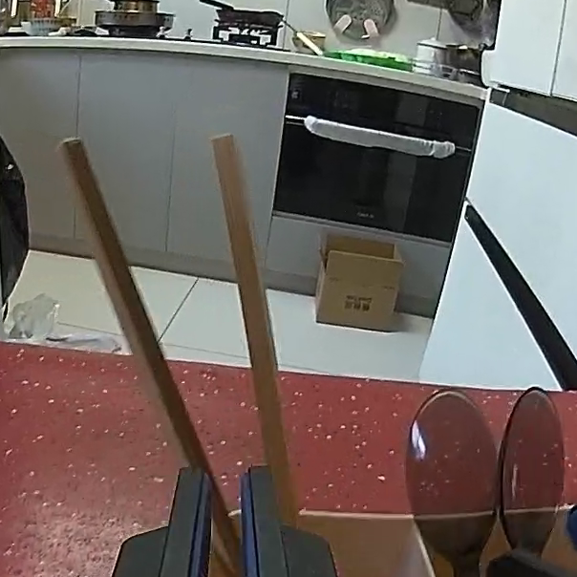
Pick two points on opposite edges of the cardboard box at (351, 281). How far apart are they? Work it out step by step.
True span ≈ 25.1 cm
Endpoints: (318, 277), (398, 288)
Span in pixels = √((398 - 318)² + (288 - 277)²) = 81 px
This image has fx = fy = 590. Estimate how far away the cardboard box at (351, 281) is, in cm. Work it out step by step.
Distance = focal length × true span / span in pixels = 590 × 25.1 / 81 = 182.8 cm
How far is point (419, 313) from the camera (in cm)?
191.4
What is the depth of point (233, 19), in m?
1.840
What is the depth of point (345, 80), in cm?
164.7
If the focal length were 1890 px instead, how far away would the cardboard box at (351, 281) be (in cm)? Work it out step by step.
Distance = focal length × true span / span in pixels = 1890 × 25.1 / 81 = 585.7 cm
